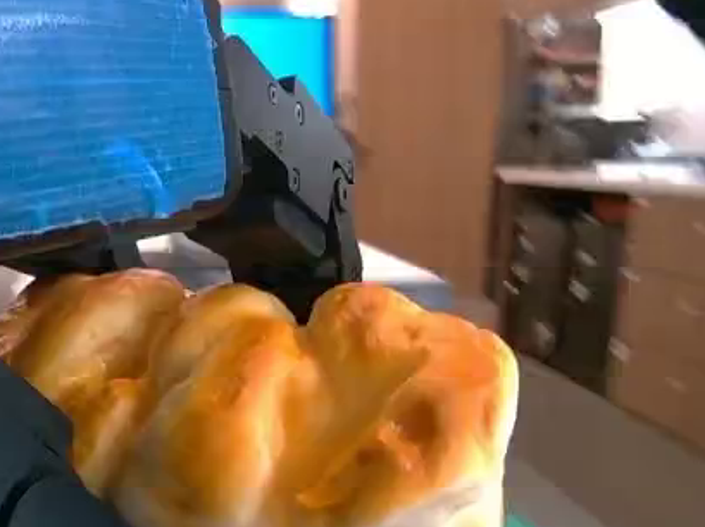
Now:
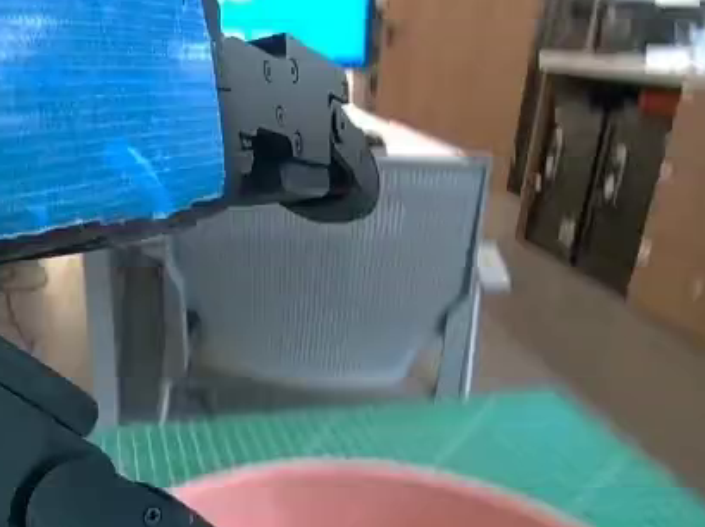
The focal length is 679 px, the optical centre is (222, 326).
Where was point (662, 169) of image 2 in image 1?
[624, 272]
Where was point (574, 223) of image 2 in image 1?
[550, 325]
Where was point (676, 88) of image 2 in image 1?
[630, 195]
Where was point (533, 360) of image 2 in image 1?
[523, 466]
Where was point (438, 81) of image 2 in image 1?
[408, 196]
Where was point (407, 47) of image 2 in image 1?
[376, 166]
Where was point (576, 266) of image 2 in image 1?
[553, 367]
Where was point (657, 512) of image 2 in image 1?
out of view
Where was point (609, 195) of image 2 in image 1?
[582, 298]
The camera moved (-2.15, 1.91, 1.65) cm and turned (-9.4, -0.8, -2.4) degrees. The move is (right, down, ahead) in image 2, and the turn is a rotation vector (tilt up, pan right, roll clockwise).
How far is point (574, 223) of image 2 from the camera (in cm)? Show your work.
In image 1: (550, 325)
Lens distortion: small
Without the rotation = (550, 325) rotated by (9.4, 0.8, 2.4) degrees = (568, 227)
Parallax in x = 568 - 574 = -6 px, too small to triangulate
Estimated depth ≈ 288.6 cm
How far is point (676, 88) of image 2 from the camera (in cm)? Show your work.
In image 1: (630, 195)
Lens distortion: too large to triangulate
Estimated depth ≈ 233.7 cm
